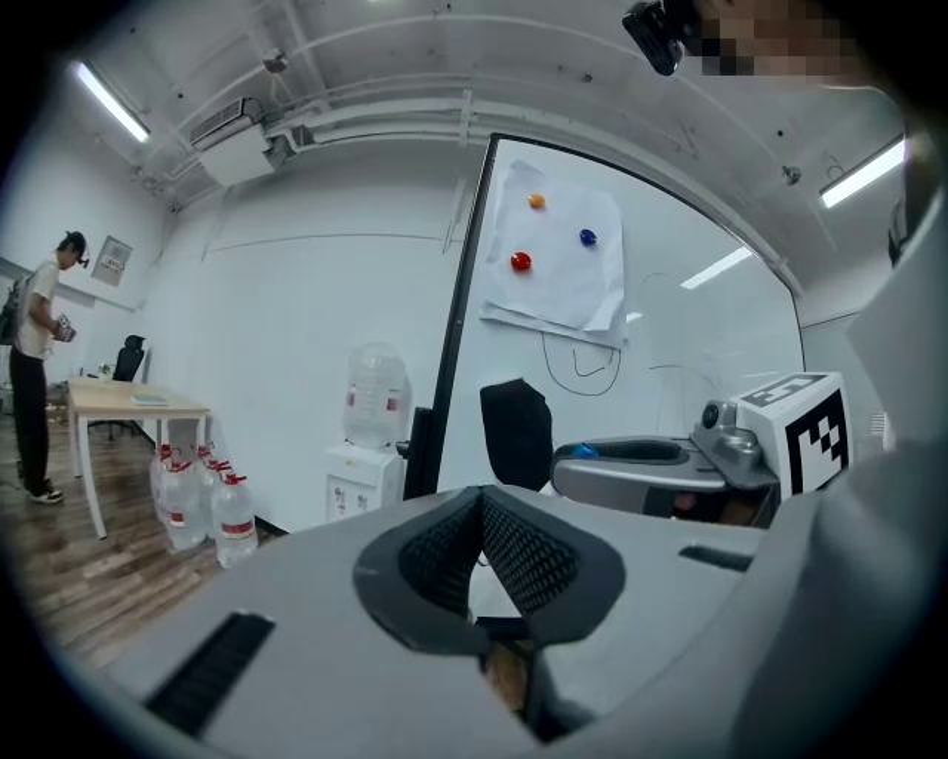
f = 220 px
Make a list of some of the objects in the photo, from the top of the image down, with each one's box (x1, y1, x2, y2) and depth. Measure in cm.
1. white paper sheet: [481, 162, 624, 347]; 30.7 cm
2. red round magnet: [511, 252, 532, 273]; 28.9 cm
3. clear water jug: [344, 342, 406, 449]; 97.7 cm

